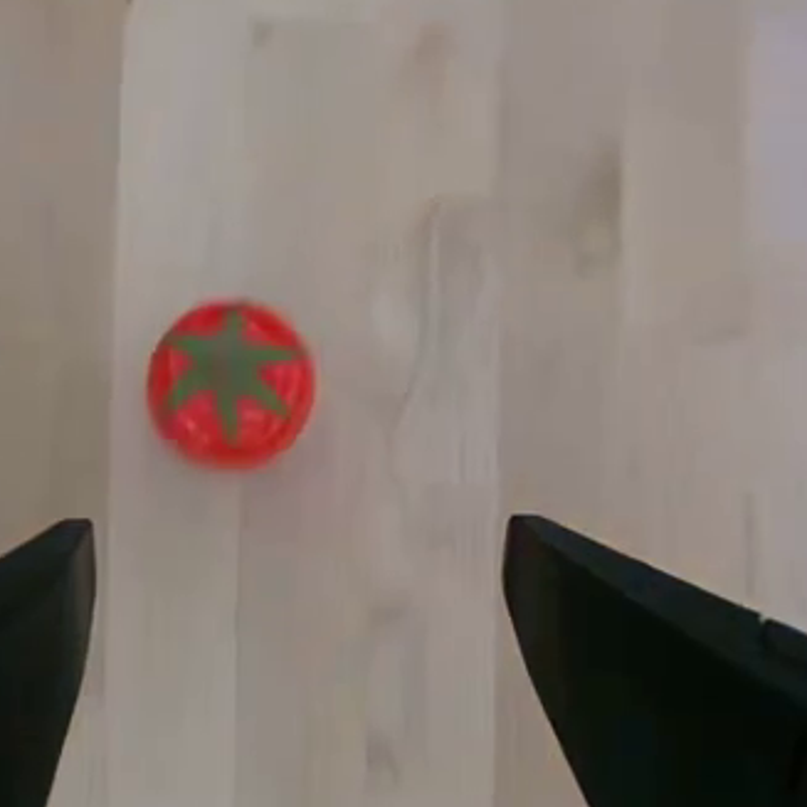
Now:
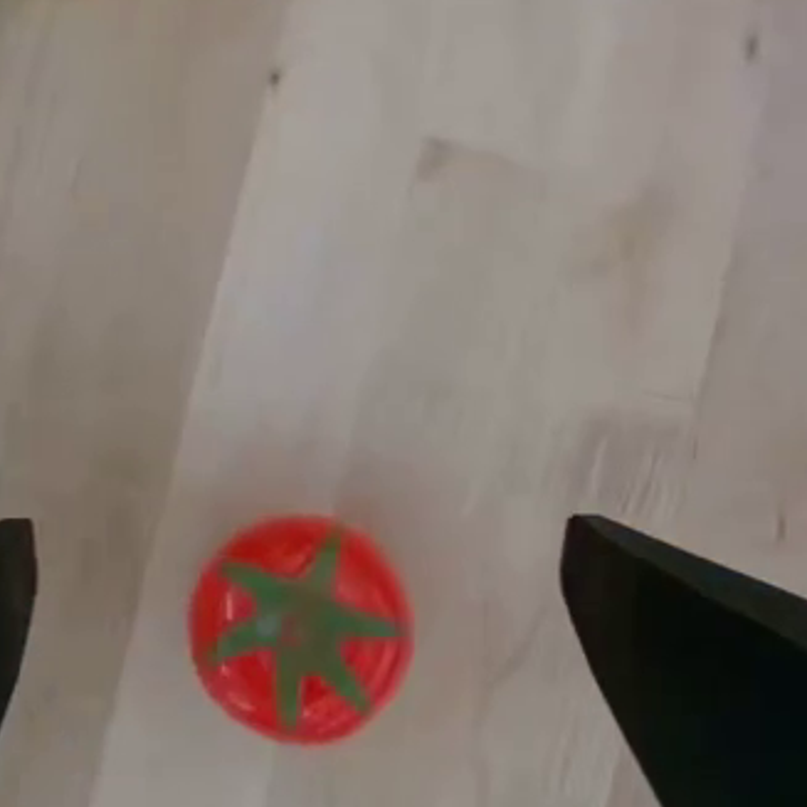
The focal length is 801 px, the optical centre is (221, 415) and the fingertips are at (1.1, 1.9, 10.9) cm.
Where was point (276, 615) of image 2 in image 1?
[208, 361]
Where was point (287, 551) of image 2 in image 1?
[206, 321]
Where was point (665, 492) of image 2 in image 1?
[487, 250]
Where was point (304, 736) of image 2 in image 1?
[250, 455]
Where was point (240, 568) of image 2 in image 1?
[175, 340]
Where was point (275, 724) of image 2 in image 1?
[225, 446]
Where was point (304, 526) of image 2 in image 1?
[216, 306]
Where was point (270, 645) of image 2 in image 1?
[208, 383]
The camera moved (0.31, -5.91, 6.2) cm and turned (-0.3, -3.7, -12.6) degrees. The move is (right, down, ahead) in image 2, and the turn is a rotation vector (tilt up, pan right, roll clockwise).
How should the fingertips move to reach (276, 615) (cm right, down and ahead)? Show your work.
Match in image 1: (208, 361)
Lens distortion: small
Without the rotation = (208, 361) rotated by (0.3, 3.7, 12.6) degrees = (272, 361)
Parallax in y = 361 − 615 = -254 px
Pixels from centre = 361 − 415 = -54 px
Depth = (focal length × move down − pixels from centre × move ahead) / parallax = (801 × (-5.91) − (-54) × 6.2) / (-254) = (-4733.91 − (-334.8)) / (-254) = -4399.11 / (-254) = 17.3 cm
Right of the camera = (x − centre x) × depth / focal length = (276 − 221) × 17.3 / 801 = 1.2 cm
Down from the camera = (y − centre y) × depth / focal length = (615 − 415) × 17.3 / 801 = 4.3 cm
From the fingertips = (right, down, depth) − fingertips = (1.2, 4.3, 17.3) − (1.1, 1.9, 10.9) = (0.1, 2.4, 6.4) cm
Is that point where the fingertips would close? no
